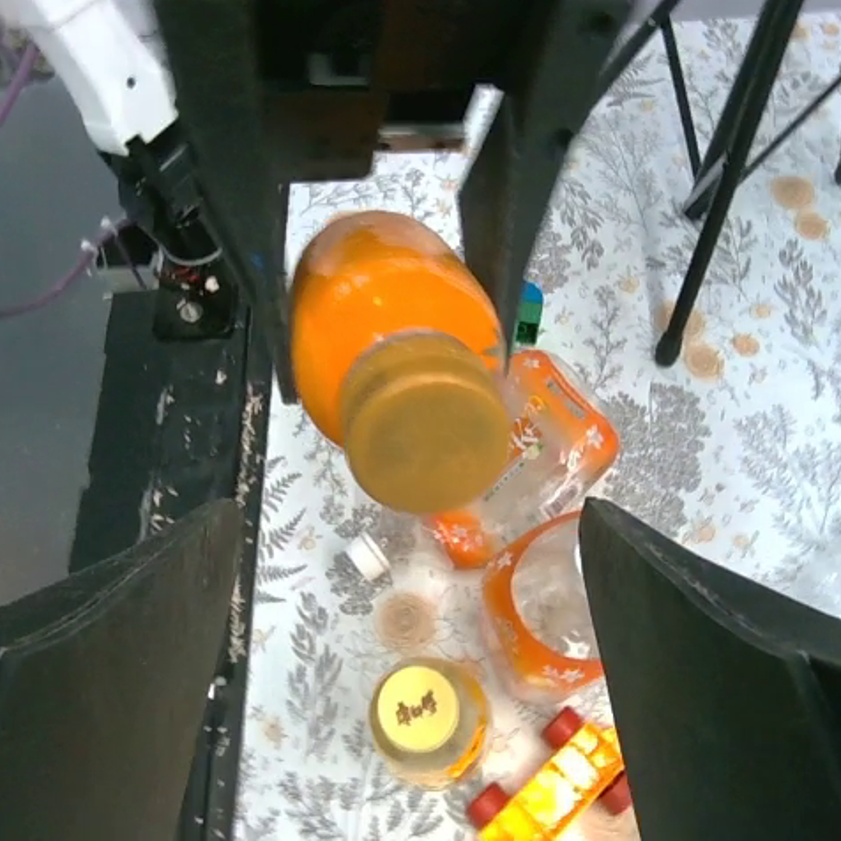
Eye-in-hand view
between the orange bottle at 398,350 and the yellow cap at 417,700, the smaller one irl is the yellow cap.
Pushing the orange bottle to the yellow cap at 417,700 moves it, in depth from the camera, farther
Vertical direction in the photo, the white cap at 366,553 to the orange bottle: up.
